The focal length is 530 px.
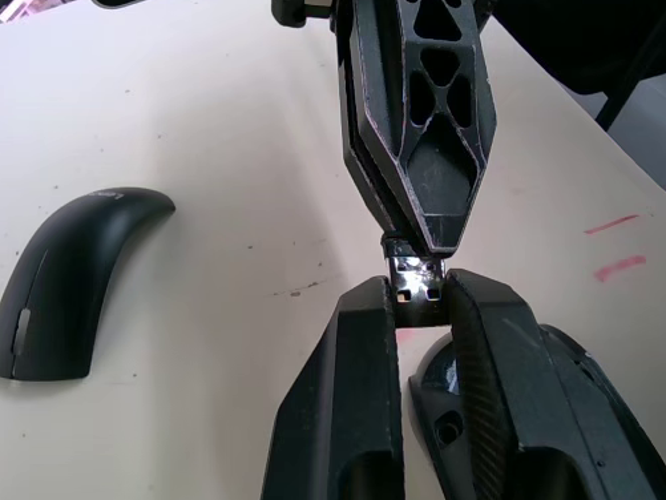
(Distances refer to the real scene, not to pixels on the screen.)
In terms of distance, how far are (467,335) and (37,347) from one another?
0.659 feet

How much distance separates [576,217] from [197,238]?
0.574ft

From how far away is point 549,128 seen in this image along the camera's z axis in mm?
251

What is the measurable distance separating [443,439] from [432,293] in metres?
0.066

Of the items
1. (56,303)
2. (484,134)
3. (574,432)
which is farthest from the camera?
(56,303)

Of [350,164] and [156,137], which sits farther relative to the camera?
[156,137]

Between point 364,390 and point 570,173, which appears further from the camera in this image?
point 570,173

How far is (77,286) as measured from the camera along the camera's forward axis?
0.753 feet

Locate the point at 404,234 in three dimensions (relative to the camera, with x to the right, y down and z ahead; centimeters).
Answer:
(1.5, -0.3, 10.6)

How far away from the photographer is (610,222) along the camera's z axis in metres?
0.206

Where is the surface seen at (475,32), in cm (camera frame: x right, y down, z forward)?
(3.0, -4.6, 10.8)

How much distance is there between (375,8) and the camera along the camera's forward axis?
0.379 ft

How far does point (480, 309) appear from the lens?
7.8cm

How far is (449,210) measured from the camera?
0.338 feet

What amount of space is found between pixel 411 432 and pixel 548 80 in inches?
8.14

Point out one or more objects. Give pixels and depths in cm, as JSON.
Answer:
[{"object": "tiny dark squarish receiver", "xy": [411, 279], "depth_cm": 10.1}]

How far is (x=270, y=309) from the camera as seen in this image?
0.222 metres

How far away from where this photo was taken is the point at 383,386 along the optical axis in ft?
0.220
